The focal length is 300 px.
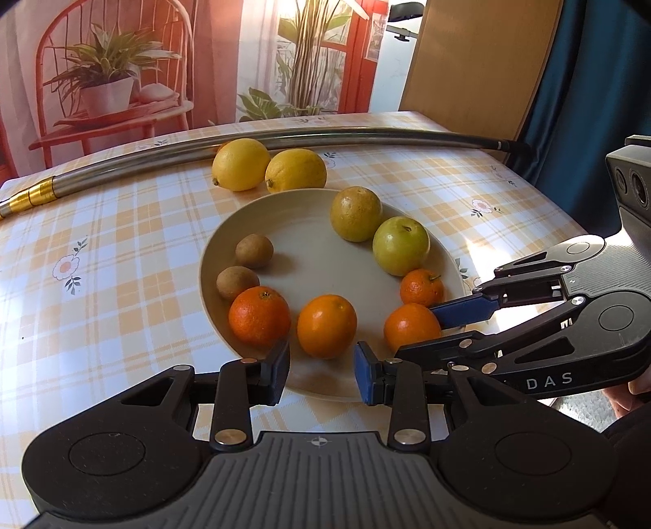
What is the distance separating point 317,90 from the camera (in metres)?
0.711

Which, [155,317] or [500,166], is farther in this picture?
[500,166]

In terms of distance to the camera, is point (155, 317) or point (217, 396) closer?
point (217, 396)

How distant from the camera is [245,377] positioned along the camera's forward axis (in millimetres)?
93

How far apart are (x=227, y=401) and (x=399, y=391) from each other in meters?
0.049

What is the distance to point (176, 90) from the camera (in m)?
0.576

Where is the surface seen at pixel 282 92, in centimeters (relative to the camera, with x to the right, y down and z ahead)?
(-9.6, -47.7, 69.1)

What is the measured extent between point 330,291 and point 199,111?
675mm

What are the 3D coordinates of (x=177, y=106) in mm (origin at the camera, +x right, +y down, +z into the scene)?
(-352, -416, 610)

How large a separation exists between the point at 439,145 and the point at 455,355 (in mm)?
464

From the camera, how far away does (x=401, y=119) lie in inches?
22.98

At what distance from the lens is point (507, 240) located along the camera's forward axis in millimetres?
321

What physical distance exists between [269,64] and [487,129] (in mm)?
565

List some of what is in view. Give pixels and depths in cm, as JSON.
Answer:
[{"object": "table", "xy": [122, 252], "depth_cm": 23.0}, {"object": "orange", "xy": [326, 326], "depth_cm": 16.5}, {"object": "plate", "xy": [326, 261], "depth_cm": 24.9}, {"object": "long metal pole", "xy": [285, 136], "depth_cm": 36.9}, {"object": "smaller mandarin", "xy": [421, 287], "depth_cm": 21.0}, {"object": "green-yellow round fruit", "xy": [401, 246], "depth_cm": 22.4}]

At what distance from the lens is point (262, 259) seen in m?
0.225

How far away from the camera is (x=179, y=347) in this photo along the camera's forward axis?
184mm

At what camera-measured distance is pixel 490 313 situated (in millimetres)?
175

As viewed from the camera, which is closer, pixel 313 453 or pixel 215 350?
pixel 313 453
